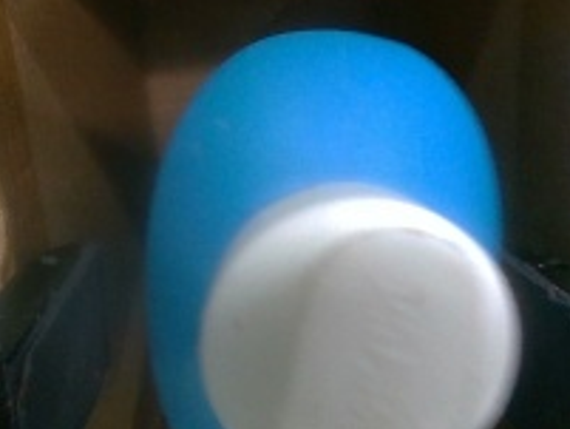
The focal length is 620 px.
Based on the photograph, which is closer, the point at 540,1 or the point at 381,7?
the point at 540,1

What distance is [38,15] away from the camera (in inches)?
4.62

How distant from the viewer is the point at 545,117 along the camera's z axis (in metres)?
0.106

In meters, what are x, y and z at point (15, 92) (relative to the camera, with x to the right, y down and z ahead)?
(-0.046, -0.021, 0.102)

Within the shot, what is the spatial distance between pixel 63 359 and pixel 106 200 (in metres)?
0.080

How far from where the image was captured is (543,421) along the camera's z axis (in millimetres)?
82

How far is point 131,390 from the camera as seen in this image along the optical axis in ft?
0.511

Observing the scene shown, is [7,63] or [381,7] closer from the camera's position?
[7,63]

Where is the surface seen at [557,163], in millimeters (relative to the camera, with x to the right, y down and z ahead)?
(43, -8, 103)

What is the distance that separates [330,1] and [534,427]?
0.602 feet

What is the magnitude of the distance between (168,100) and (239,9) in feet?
0.139

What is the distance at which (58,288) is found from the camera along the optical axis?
0.079 meters

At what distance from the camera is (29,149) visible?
0.343 feet

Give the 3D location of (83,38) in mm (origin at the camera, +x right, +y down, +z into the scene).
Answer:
(-49, -43, 148)

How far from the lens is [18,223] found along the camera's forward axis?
82mm

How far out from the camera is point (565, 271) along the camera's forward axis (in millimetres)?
84

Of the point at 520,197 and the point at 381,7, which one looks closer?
the point at 520,197

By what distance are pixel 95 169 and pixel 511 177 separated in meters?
0.092

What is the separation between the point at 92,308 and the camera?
0.288ft

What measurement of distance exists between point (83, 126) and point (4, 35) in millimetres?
41

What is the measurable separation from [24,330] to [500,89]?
3.83 inches
